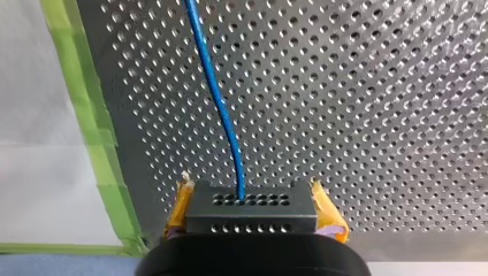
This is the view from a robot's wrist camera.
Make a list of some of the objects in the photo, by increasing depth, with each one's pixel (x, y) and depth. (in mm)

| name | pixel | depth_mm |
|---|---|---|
| green tape | [65, 23] | 369 |
| perforated metal sheet | [384, 102] | 380 |
| white paper sheet | [48, 190] | 513 |

